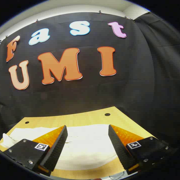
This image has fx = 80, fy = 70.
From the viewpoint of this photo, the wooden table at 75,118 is 68.0 cm away.
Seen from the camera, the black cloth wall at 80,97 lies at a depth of 72.7 cm.
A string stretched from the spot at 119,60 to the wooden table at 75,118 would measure 76.1 cm.
